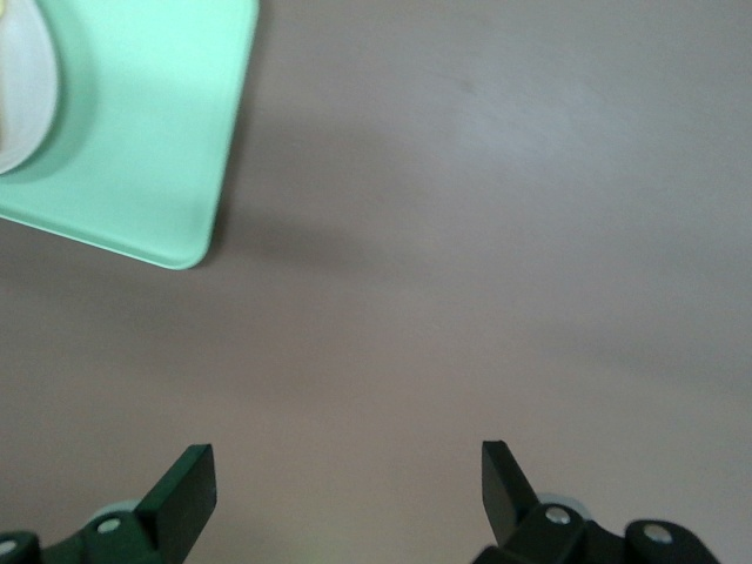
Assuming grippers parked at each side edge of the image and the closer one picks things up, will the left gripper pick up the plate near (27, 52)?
yes
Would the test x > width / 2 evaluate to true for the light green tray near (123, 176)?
no
